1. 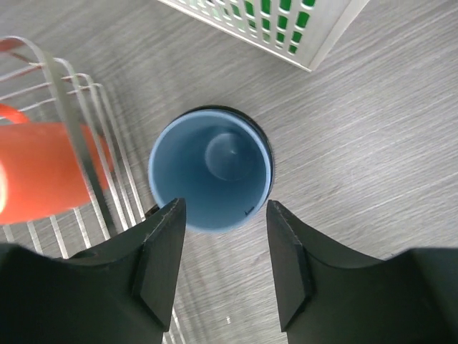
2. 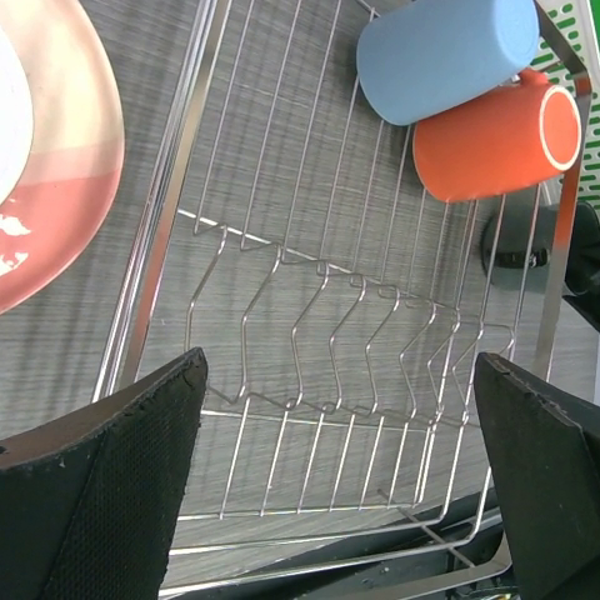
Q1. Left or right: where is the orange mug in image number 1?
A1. left

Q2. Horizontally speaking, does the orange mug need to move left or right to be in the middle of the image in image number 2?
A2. left

